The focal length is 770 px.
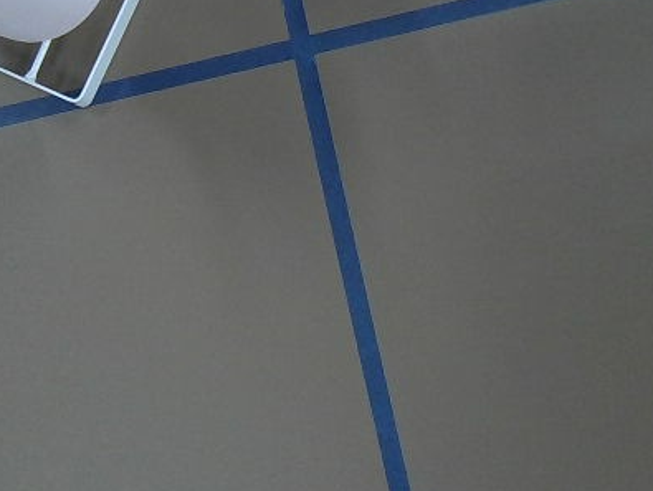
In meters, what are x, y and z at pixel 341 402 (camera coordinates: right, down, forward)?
(0.007, 0.076, 0.378)

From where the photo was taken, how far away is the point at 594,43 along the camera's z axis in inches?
14.78

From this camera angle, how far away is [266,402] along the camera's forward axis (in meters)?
0.378

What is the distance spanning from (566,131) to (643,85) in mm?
43

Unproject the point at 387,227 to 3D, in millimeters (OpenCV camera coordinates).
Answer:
(30, -9, 377)

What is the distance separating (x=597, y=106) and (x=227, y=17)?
0.185m

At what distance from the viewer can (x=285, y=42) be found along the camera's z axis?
377 millimetres

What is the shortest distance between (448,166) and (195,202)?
0.125 m

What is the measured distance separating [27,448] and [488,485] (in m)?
0.228

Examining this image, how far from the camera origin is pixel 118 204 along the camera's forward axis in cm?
37.8

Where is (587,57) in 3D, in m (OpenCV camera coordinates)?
(0.125, -0.091, 0.376)

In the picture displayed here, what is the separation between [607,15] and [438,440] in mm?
220

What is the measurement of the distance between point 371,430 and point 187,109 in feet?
0.595

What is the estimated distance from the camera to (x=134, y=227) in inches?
14.90

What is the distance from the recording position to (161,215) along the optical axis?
37.8cm

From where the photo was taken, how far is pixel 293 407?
1.241 feet

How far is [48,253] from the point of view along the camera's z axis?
37.9 centimetres

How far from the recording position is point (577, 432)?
377 millimetres
